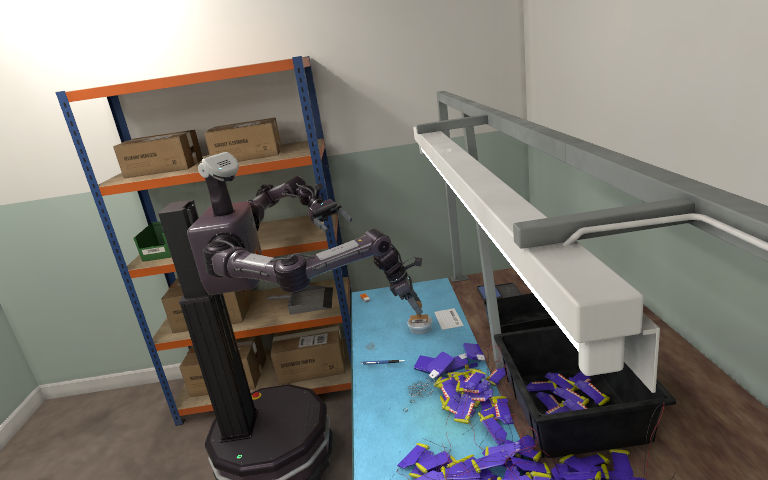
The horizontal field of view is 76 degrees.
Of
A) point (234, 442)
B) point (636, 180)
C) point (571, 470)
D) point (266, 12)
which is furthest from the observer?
point (266, 12)

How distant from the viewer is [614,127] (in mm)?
1721

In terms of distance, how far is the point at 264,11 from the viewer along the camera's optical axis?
2.341m

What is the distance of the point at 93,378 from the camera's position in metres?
2.957

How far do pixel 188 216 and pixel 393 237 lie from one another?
1.273 m

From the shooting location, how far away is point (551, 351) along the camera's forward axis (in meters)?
1.376

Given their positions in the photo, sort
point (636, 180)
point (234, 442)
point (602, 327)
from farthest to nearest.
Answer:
point (234, 442), point (636, 180), point (602, 327)

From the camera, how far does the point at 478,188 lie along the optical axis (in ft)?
2.159

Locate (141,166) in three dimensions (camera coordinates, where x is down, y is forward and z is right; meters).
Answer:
(-0.331, 2.220, -1.092)

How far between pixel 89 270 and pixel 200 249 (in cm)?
145.3

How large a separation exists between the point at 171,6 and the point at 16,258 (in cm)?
160.3

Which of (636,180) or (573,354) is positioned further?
(573,354)

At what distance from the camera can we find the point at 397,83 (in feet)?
8.185

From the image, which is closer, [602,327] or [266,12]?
[602,327]

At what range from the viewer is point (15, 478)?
2387mm

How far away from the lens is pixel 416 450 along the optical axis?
1191mm

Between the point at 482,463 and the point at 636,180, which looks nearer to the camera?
the point at 636,180

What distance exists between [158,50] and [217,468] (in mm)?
1911

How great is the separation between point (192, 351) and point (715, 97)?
2.557m

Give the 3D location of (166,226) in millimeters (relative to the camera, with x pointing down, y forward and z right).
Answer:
(-47, 1733, -765)

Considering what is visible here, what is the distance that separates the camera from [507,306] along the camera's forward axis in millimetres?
1692

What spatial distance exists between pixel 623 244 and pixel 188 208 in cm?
157.3

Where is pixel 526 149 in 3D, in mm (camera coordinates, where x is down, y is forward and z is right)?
(-488, 2658, 768)
